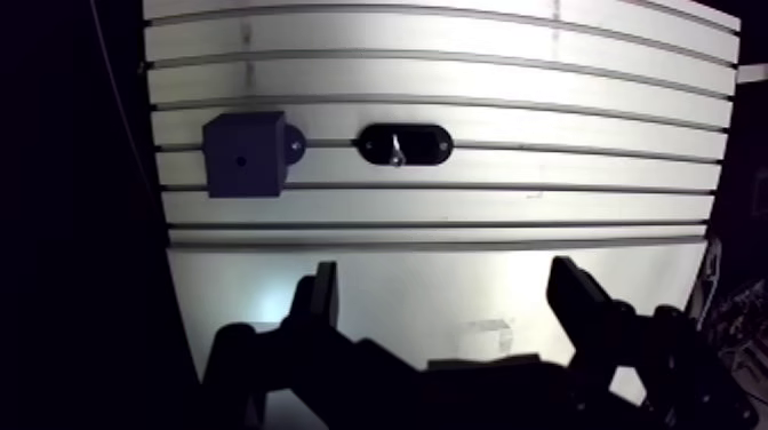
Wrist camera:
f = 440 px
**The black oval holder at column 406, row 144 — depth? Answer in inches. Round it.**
19 inches or so.

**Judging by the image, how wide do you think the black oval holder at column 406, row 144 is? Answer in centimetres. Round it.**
The black oval holder at column 406, row 144: about 5 centimetres.

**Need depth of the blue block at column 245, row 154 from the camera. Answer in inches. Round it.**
16 inches, roughly.

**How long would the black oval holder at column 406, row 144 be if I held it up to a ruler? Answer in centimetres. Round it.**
It's 11 centimetres long.

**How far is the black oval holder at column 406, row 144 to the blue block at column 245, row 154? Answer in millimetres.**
About 173 millimetres.

